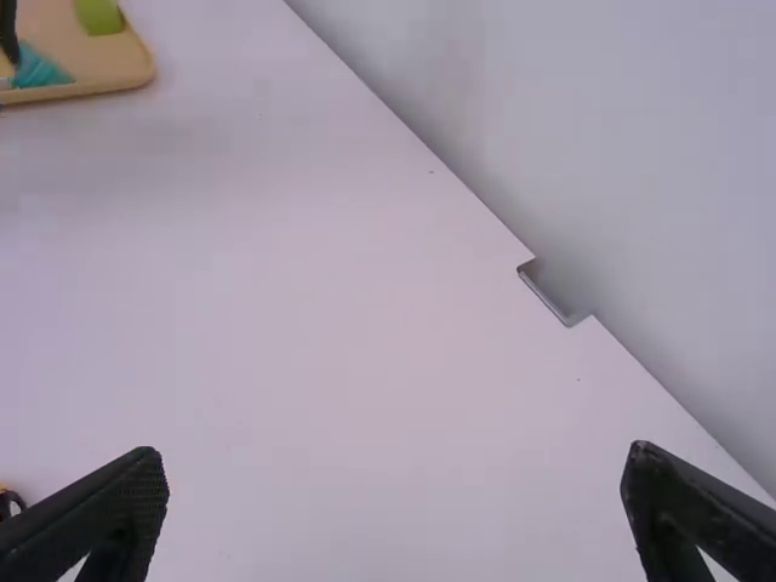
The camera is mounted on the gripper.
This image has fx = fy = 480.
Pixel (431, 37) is 7 centimeters above the table.
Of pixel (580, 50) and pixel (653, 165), pixel (653, 165) is lower.
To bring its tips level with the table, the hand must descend 18 centimeters.
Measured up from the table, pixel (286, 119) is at 0 centimeters.
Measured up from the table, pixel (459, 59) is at 8 centimeters.
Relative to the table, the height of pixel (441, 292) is 0 centimeters.
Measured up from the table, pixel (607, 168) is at 9 centimeters.
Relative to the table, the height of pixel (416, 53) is 5 centimeters.
